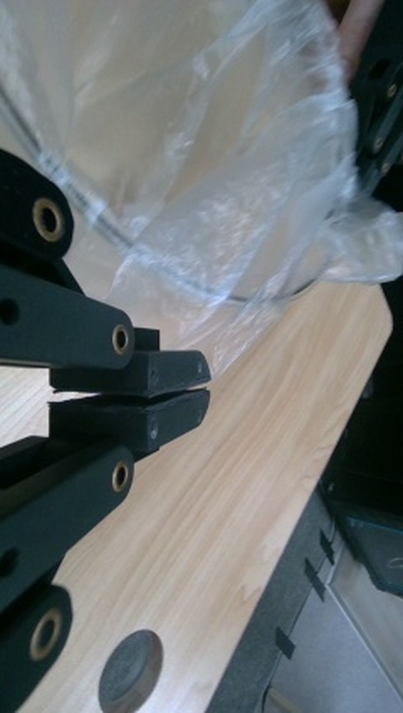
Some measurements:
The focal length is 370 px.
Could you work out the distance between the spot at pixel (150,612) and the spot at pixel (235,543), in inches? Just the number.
3.6
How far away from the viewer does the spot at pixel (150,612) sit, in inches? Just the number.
10.2
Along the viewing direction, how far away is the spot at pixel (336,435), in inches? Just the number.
17.3
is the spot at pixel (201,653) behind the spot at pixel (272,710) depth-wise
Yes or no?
no
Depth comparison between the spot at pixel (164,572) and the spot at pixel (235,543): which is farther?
spot at pixel (235,543)
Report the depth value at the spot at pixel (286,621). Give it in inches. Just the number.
51.3
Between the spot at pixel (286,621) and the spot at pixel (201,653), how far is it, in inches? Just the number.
50.6
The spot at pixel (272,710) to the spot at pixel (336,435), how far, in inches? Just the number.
52.9
